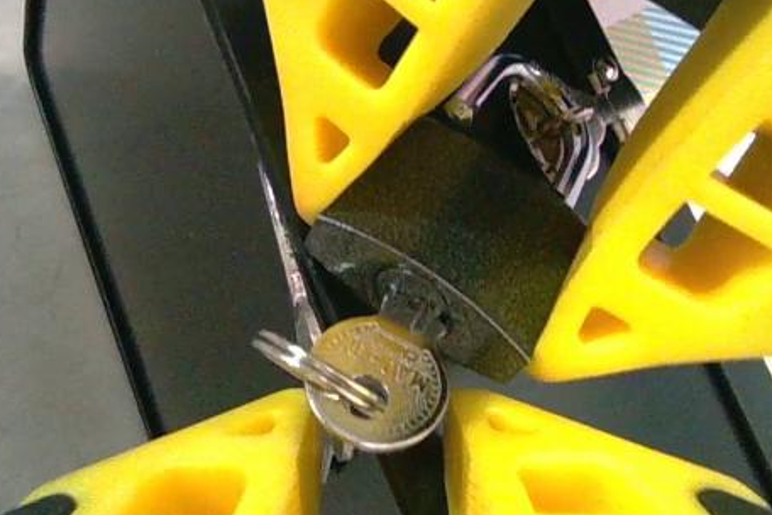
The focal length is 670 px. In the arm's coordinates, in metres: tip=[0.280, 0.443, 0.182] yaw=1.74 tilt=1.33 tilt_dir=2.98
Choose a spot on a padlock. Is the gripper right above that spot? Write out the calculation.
Padlock: pixel (457, 231)
Spot straight below the gripper: (383, 424)
Offset right in the picture ≈ -0.015 m, after correcting for the viewing angle (in raw pixels, the point is right of the landing spot)
Offset up in the picture ≈ 0.015 m
Picture right, in the arm's axes = (cos(yaw), sin(yaw)) = (cos(1.74), sin(1.74)) = (-0.168, 0.986)
Picture up, in the arm's axes = (-sin(yaw), cos(yaw)) = (-0.986, -0.168)
Move = offset right * picture right + offset up * picture up = -0.015 * (-0.168, 0.986) + 0.015 * (-0.986, -0.168) = (-0.012, -0.017) m
Goal = tip + move = (0.280, 0.443) + (-0.012, -0.017) = (0.268, 0.426) m
Length of the move = sqrt((-0.012)^2 + (-0.017)^2) = 0.021 m
Lined up (within 0.02 m)? 0.021 >= 0.02, so no
